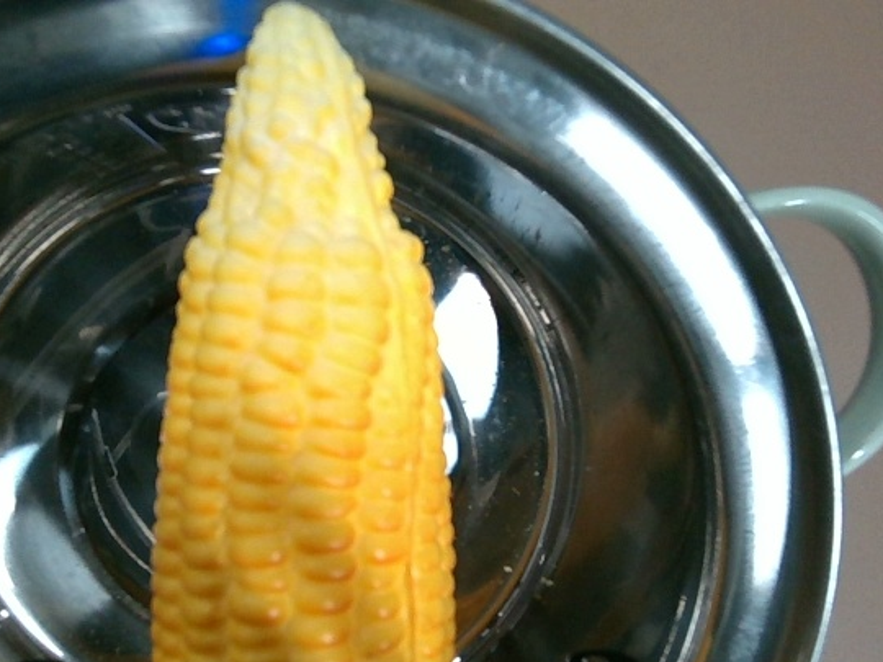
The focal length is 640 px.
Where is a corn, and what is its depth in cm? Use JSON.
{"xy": [309, 491], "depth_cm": 9.1}
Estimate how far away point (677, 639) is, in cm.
14.9
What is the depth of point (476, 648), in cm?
20.0
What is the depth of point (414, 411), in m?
0.100
